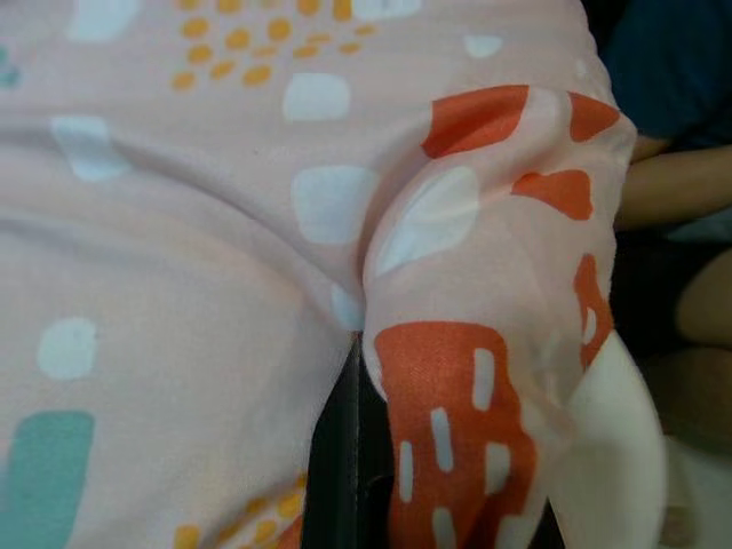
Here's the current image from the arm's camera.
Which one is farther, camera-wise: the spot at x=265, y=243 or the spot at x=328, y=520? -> The spot at x=265, y=243.
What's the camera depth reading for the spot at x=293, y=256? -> 10.0 centimetres.
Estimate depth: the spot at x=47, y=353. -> 9.3 centimetres.
